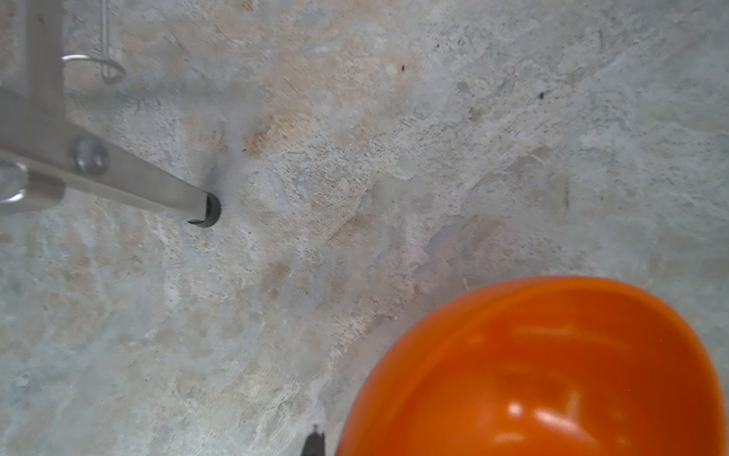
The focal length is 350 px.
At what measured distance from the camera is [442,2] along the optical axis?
180mm

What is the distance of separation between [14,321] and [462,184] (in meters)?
0.230

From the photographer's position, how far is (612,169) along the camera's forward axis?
0.176 meters

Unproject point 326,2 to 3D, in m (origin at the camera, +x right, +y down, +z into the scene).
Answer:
(-0.020, -0.102, 0.179)

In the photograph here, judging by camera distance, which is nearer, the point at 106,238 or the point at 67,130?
the point at 67,130

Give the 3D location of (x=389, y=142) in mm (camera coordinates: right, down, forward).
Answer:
(11, -38, 175)

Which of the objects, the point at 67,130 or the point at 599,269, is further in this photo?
the point at 599,269

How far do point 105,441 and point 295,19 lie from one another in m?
0.215

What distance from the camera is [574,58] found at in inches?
7.06

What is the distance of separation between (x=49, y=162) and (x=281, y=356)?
0.118 m

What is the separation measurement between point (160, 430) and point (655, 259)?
246mm

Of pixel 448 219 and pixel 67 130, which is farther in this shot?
pixel 448 219

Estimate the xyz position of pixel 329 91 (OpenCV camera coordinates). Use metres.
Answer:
(-0.018, -0.061, 0.176)

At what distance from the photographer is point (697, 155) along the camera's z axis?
0.177 m

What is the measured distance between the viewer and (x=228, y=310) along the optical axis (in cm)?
16.6

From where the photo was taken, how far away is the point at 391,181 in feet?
0.568

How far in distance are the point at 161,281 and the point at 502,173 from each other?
6.79 inches

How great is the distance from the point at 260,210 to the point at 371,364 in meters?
0.088

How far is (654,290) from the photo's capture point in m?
0.171

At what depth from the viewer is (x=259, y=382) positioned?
6.43 inches

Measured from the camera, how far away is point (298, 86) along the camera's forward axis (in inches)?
6.90
